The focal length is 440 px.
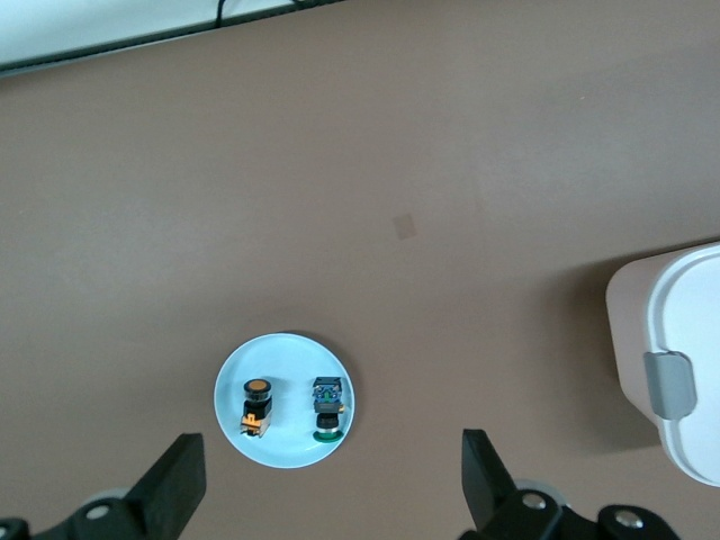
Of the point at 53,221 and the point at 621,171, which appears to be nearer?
the point at 621,171

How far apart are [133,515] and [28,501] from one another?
71.8 cm

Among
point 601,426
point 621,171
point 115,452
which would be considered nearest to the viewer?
point 621,171

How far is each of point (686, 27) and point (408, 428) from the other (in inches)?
23.34

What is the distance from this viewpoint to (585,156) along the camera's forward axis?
53.1 cm

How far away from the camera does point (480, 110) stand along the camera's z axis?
530 millimetres

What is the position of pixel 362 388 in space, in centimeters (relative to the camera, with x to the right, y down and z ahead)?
(-0.1, 15.1, 57.8)

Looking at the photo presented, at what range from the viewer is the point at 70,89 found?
55.3cm

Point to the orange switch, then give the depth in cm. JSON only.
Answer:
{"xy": [258, 405], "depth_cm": 55.1}

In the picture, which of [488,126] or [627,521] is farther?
[488,126]

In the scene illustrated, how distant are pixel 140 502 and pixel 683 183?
2.086ft

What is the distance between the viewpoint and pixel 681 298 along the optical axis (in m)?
0.39

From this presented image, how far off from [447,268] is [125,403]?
1.557 ft

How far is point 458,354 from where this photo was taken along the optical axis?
22.29 inches

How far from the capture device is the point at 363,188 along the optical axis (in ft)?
1.80

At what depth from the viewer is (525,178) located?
537 millimetres

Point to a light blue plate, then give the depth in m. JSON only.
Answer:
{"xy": [287, 448], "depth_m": 0.587}

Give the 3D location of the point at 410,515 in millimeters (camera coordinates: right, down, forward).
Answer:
(64, 331, 595)

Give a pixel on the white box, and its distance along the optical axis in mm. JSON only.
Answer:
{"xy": [687, 338], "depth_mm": 395}

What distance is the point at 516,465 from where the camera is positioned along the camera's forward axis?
1.898ft
